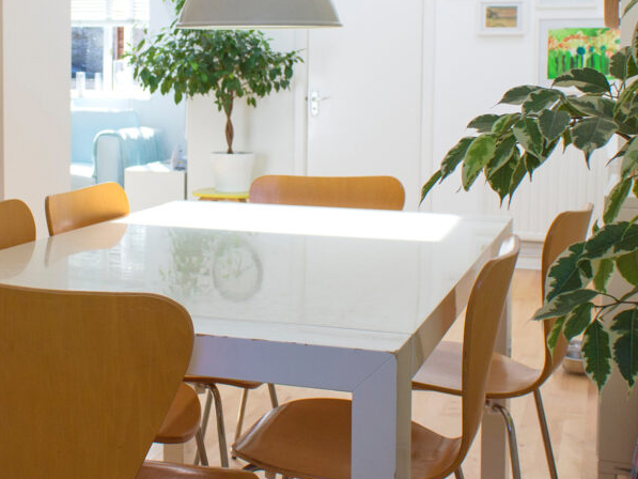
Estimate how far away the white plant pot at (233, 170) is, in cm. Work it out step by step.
Edge pixels: (212, 170), (253, 170)
True span ~ 25.4 cm
Span in pixels = 253 - 212 = 41 px
Focal length ~ 1060 px
Distance = focal length * true span / span in pixels = 1060 * 25.4 / 41 = 656.7 cm
